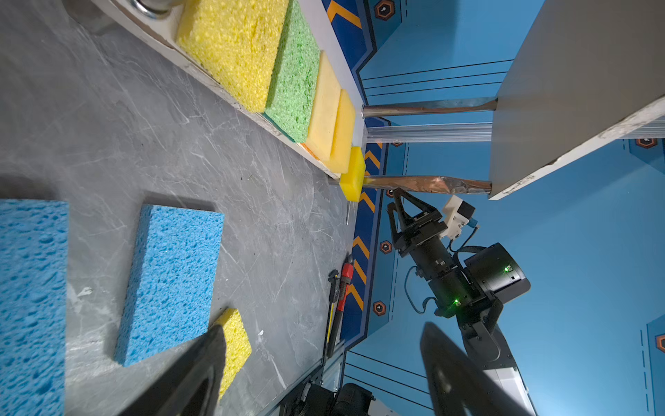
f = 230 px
<question>Going from the top of the image toward the bottom, which do you get to later: the small yellow sponge at (239, 348) or the green sponge at (296, 62)?</question>
<answer>the small yellow sponge</answer>
<question>To slide the blue sponge at (178, 234) toward the centre of the photo, which side of it should you push on, left or right?</question>
<answer>left</answer>
<question>Scanning upward from the bottom edge of the image, which of the green sponge at (296, 62) or the blue sponge at (178, 234) do you hit last?</question>
<answer>the green sponge</answer>
<question>Which way should I push the blue sponge at (178, 234) to get it farther from the green sponge at (296, 62): left or right, from the camera's view?</question>
<answer>left</answer>
